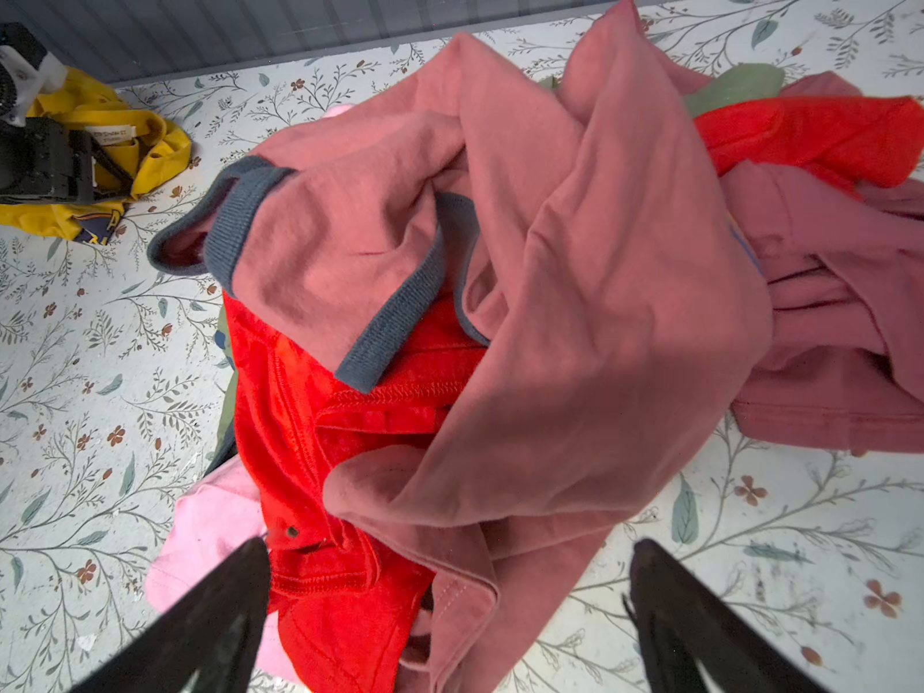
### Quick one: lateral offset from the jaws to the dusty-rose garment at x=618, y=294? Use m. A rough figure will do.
0.07 to the right

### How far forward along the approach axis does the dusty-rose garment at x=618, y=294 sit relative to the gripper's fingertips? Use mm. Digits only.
93

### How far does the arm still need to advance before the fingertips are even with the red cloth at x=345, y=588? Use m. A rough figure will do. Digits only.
0.05

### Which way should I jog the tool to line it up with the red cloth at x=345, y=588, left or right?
left

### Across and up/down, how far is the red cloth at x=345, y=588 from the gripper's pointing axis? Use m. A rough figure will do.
0.05 to the left and 0.10 down

